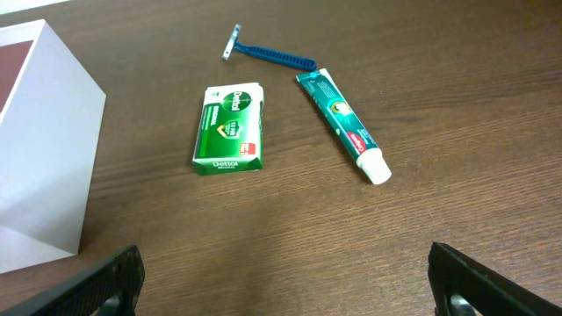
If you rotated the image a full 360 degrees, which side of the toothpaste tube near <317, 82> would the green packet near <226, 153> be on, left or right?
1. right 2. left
2
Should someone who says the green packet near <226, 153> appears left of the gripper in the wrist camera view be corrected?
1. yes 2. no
2
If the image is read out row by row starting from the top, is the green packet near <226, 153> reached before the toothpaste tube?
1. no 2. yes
1
